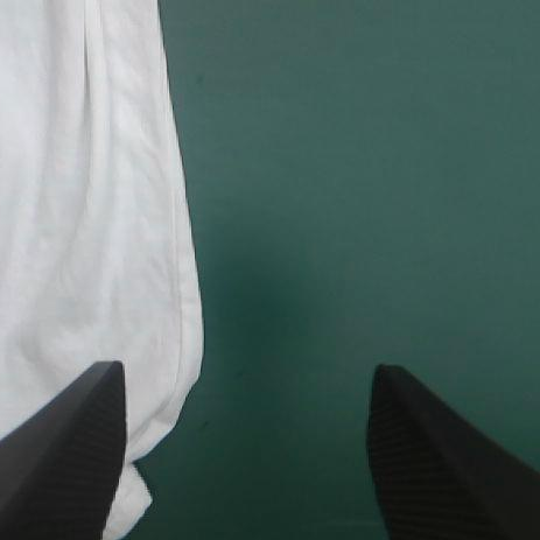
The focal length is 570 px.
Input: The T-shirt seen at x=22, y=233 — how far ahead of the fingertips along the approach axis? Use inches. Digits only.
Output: 6.3
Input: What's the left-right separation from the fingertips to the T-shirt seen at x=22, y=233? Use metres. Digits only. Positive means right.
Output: -0.107
